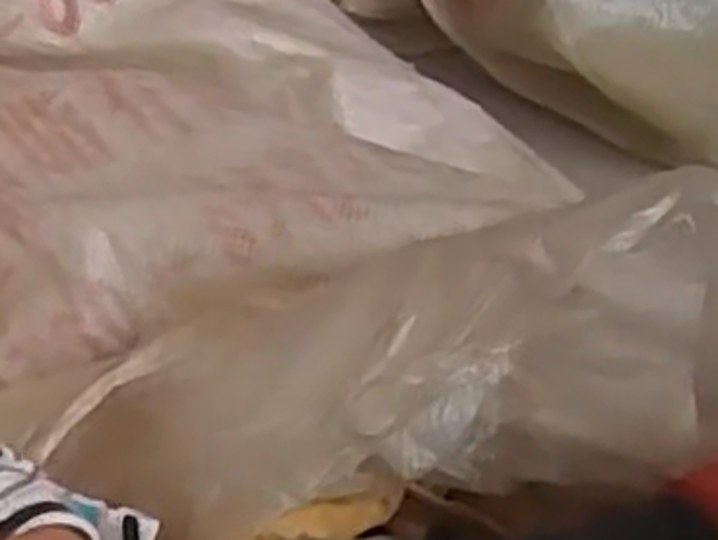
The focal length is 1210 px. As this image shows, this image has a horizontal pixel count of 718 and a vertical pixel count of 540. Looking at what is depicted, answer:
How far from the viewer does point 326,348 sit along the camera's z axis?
1.390 feet

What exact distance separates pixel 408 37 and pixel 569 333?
0.395m

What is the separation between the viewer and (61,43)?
663 mm

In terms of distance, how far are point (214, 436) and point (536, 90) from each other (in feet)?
1.663

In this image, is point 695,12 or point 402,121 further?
point 695,12

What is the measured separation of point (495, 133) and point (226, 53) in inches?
7.48

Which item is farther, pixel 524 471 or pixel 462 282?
pixel 524 471

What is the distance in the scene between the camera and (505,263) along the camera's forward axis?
1.328ft

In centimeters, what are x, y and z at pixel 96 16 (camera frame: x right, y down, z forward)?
(-14.2, -13.8, 66.8)

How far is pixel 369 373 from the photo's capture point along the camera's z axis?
1.319 feet

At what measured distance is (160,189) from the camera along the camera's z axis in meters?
0.542

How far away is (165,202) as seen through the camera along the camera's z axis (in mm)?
529

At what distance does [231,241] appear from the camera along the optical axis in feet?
1.718

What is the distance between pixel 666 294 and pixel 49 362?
26.6 cm

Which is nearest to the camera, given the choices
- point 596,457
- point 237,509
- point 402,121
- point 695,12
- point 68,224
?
point 237,509

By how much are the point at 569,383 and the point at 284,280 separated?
6.36 inches

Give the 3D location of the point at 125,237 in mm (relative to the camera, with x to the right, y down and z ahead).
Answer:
(-97, -14, 515)

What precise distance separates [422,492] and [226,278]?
0.134 metres

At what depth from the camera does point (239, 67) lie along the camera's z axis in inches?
27.17

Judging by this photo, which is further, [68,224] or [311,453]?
[68,224]

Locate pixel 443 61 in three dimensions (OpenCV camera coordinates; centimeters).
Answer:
(6.4, -15.9, 91.4)

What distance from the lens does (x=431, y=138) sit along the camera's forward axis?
0.723 m

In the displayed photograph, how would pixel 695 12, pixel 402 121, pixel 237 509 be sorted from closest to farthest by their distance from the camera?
pixel 237 509
pixel 402 121
pixel 695 12
